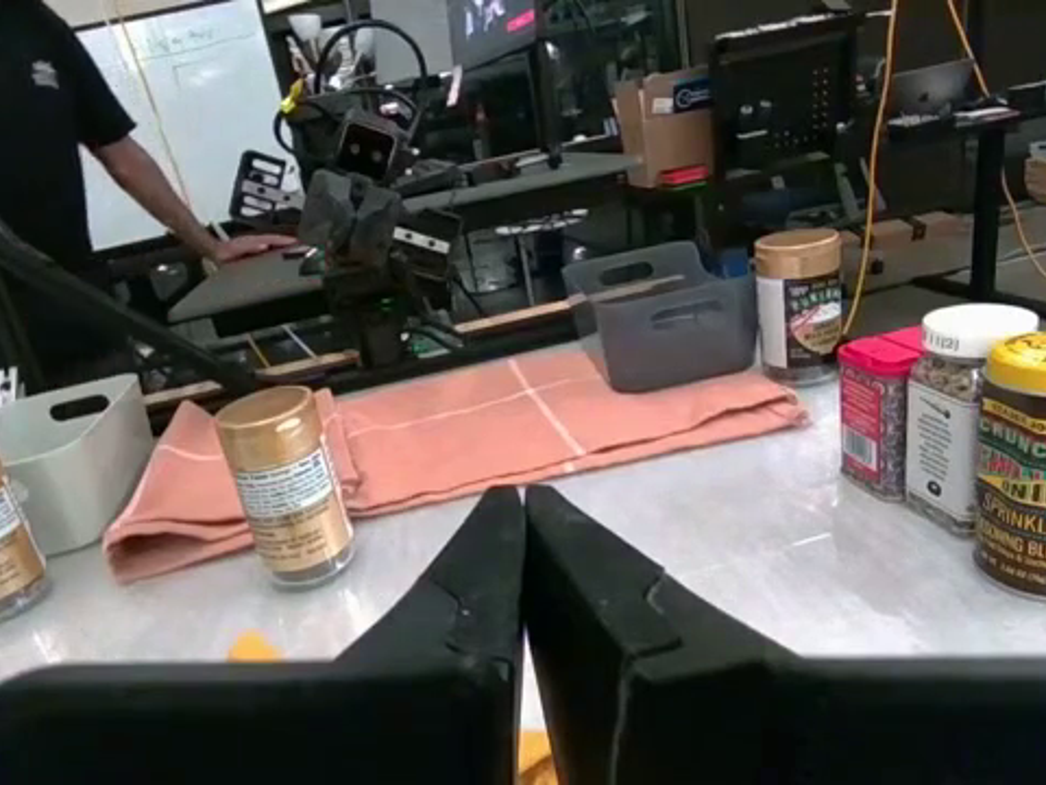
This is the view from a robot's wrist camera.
### How wide is the gold-lidded jar at (269,421), so I know how far to open the claw, in centimetres?
about 5.5 cm

### Find the distance between the white-lidded jar at (962,328) and the red-lidded jar at (879,358). Report lengths in centimetres.
about 4.8 cm

